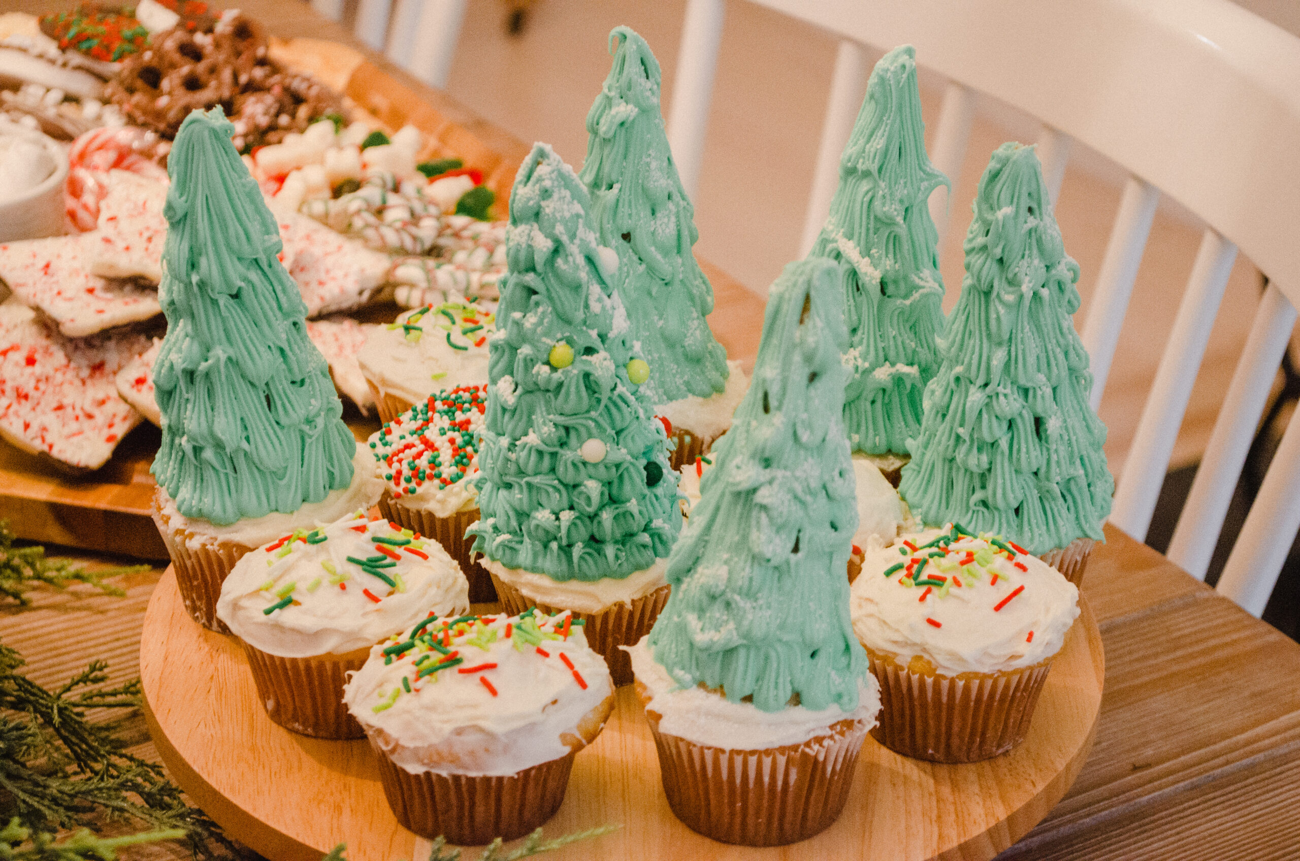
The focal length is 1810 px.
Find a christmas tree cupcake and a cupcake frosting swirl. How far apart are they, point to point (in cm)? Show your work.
Christmas tree cupcake: pixel (766, 598), depth ≈ 51.4 cm
Cupcake frosting swirl: pixel (479, 691), depth ≈ 52.8 cm
Offset in the image plane ≈ 8.8 cm
Depth offset = 52.8 - 51.4 = 1.4 cm
Total distance = √(offset in the image plane² + depth offset²) = √(8.8² + 1.4²) = 8.9 cm
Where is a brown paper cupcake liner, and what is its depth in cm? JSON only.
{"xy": [760, 785], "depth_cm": 52.7}
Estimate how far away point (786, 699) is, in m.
0.522
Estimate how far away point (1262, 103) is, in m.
0.660
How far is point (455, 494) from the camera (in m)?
0.641
